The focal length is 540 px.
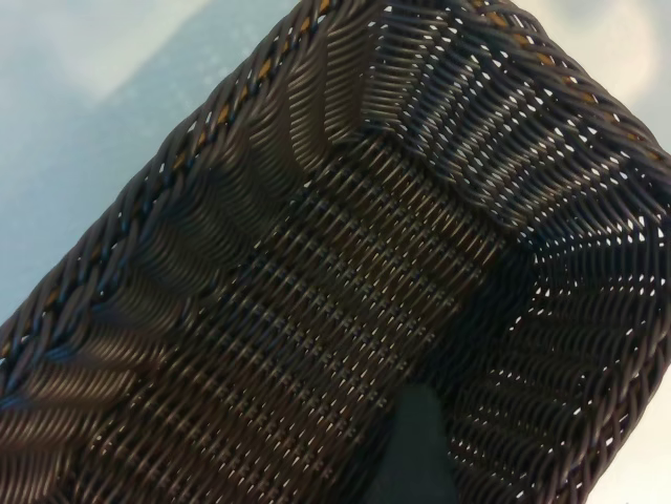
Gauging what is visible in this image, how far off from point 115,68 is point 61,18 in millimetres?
33

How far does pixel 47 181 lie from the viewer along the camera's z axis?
256 millimetres

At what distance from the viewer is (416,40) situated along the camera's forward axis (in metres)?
0.230

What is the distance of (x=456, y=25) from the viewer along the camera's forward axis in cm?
21.4

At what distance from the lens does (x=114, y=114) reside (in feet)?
0.868

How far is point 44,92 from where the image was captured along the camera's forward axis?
0.257 metres

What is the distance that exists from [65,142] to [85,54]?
0.044 m

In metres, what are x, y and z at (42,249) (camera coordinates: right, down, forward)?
(-0.139, 0.005, 0.253)

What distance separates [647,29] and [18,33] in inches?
13.62

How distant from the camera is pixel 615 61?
0.327m

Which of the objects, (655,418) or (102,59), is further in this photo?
(655,418)

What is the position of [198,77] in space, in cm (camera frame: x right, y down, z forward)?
(-7.3, -8.1, 27.6)

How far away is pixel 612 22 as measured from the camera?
32.8 cm

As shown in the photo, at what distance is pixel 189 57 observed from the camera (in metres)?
0.275

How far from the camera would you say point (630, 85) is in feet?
1.076

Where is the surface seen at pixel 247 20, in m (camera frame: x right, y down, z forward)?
(-0.049, -0.113, 0.283)

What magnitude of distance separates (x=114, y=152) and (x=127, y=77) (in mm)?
38

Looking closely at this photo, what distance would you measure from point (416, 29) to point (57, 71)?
16.9cm

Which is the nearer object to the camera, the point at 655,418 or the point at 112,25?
the point at 112,25

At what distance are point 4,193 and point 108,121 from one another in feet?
0.186
